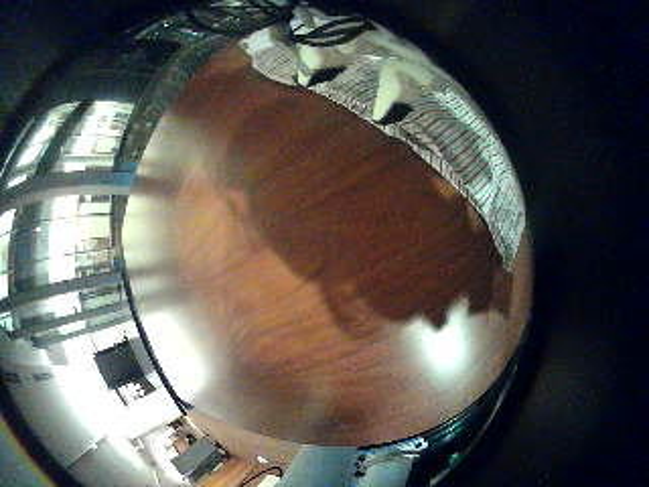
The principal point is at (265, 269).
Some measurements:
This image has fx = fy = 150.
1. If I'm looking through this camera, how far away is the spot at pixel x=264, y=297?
105mm
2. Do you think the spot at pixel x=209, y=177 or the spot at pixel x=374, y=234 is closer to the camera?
The spot at pixel x=374, y=234
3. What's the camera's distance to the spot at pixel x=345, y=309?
77mm
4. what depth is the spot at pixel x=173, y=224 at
165mm
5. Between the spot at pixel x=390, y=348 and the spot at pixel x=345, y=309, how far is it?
37mm
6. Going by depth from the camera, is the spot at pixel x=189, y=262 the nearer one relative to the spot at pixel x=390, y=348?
Nope
